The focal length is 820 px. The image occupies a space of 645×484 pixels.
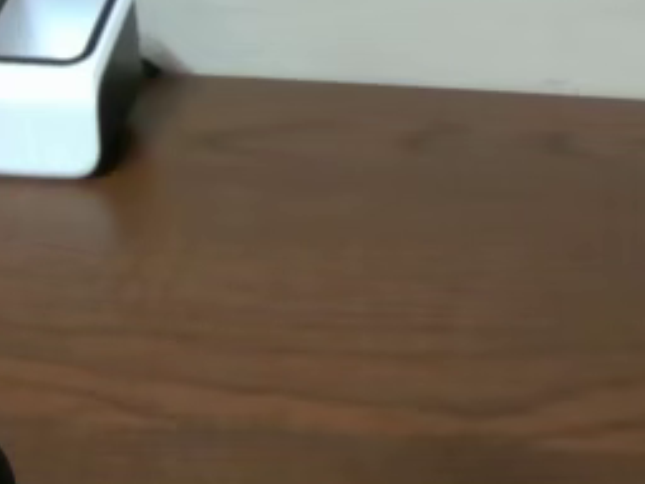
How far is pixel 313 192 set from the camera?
475 millimetres

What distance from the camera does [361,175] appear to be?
0.492 metres

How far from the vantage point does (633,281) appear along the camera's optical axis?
0.403 m

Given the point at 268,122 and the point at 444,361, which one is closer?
the point at 444,361

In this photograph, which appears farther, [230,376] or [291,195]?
[291,195]

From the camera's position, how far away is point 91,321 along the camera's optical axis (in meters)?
0.383

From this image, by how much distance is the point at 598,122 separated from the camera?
55.0 cm

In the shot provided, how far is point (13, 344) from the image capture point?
37.1 centimetres

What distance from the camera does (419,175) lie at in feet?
1.613

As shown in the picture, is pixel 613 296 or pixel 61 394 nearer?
pixel 61 394

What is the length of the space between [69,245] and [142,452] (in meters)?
0.150

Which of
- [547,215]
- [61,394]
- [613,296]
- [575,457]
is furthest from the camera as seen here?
[547,215]

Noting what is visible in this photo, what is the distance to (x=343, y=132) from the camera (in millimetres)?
539

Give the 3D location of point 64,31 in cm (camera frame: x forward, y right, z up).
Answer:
(48.1, -14.6, 12.1)

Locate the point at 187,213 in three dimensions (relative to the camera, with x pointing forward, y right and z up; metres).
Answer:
(0.457, -0.072, 0.016)

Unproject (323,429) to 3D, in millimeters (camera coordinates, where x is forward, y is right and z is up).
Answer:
(326, 2, -73)

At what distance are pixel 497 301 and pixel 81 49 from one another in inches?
10.49

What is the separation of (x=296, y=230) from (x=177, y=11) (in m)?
0.224

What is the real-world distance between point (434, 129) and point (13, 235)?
0.864ft

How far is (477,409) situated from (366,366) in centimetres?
5.2

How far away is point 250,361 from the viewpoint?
0.359 metres

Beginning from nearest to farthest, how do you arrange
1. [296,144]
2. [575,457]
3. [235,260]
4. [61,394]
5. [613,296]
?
[575,457] < [61,394] < [613,296] < [235,260] < [296,144]
